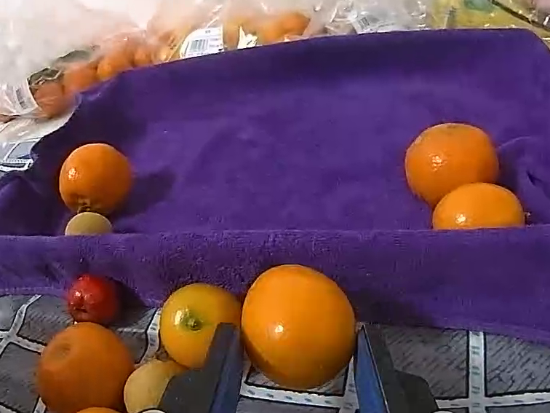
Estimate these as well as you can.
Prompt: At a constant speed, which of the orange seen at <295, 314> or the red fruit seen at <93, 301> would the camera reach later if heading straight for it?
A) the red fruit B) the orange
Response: A)

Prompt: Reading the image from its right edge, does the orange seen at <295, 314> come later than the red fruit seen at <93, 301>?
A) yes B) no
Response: B)

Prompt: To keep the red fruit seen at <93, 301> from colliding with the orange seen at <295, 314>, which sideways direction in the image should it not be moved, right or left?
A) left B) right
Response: B)

